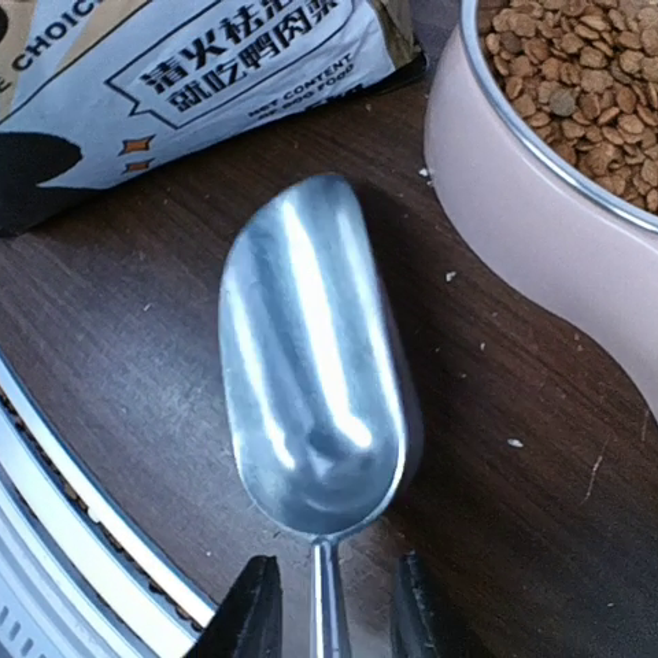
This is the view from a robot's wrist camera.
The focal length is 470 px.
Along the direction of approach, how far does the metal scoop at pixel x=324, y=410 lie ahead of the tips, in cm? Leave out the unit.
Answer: 3.5
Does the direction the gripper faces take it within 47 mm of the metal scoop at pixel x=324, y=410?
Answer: Yes
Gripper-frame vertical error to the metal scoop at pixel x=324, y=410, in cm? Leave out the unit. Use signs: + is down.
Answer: -2.1
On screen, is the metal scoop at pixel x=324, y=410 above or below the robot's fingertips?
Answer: Above
